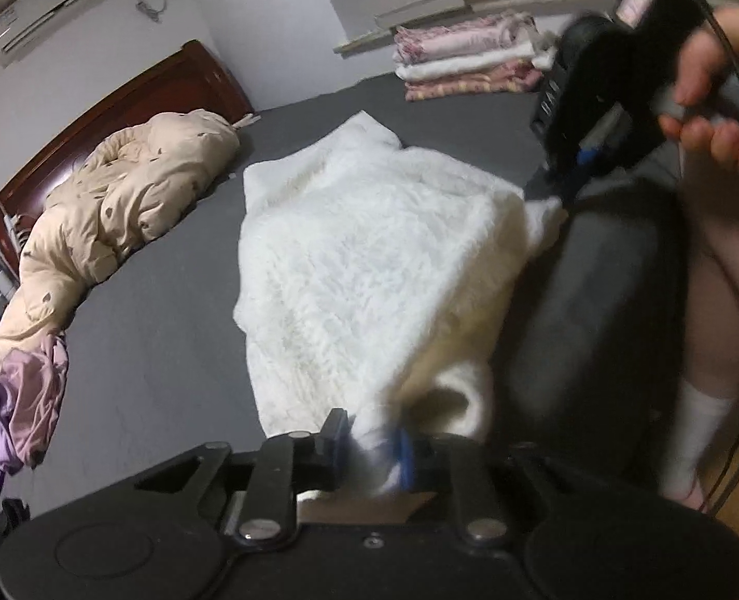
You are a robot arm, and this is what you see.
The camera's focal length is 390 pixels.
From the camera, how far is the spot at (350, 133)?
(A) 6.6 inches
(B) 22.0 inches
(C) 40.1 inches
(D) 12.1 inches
B
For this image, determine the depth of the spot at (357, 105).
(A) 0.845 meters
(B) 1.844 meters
A
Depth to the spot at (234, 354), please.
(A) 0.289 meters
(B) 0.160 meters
A
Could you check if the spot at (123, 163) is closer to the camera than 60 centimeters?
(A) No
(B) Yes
A
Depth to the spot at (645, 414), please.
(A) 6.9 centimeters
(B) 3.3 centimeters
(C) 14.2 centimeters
C
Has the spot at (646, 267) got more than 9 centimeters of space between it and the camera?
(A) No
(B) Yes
B
